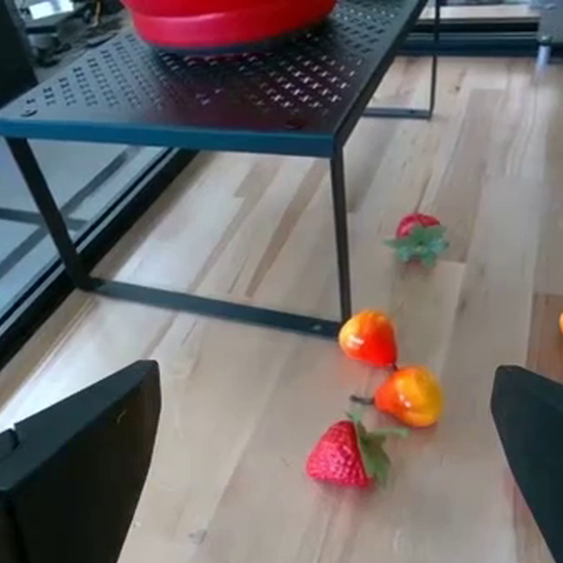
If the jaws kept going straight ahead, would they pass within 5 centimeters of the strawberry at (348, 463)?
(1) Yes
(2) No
(2)
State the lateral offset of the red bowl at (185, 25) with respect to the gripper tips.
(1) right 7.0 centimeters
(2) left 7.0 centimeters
(2)
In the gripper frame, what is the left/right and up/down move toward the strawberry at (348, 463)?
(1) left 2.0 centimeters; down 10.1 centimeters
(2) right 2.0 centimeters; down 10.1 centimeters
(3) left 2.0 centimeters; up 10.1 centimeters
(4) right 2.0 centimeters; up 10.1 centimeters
(2)
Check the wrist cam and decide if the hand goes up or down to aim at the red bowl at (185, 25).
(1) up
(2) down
(1)
